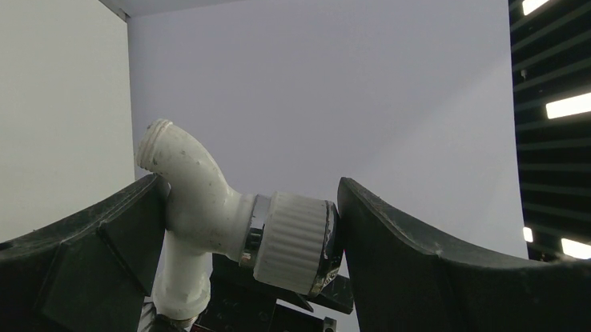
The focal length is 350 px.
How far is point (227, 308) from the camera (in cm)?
23.0
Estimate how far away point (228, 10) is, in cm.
88.5
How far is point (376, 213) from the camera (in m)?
0.100
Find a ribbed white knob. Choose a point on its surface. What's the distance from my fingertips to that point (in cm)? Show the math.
Where the fingertips would meet: pixel (253, 182), depth ≈ 14.9 cm
Ribbed white knob: pixel (288, 255), depth ≈ 13.4 cm
Ahead = object depth - fingertip depth = 13.4 - 14.9 = -1.5 cm
Right of the fingertips ≈ 1.4 cm
Down from the fingertips ≈ 2.7 cm
Total distance = sqrt(ahead^2 + right^2 + down^2) = sqrt((-1.5)^2 + 1.4^2 + 2.7^2) = 3.4 cm
